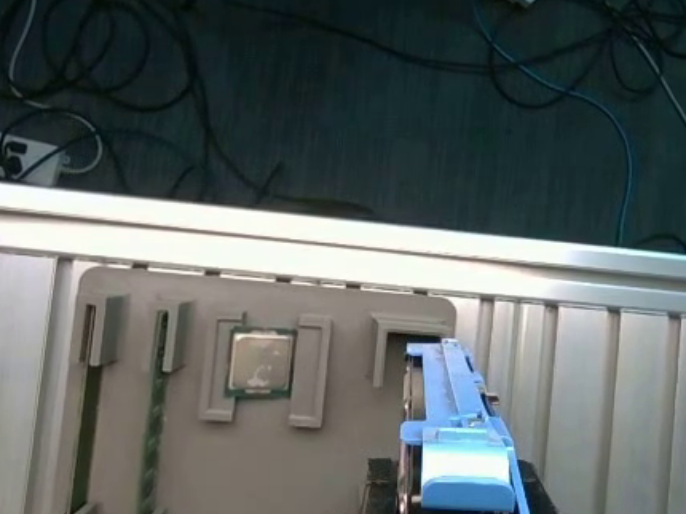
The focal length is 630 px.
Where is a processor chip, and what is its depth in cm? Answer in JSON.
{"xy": [260, 350], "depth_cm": 34.2}
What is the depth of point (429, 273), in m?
0.37
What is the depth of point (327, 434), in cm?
34.9
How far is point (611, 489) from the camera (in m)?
0.38
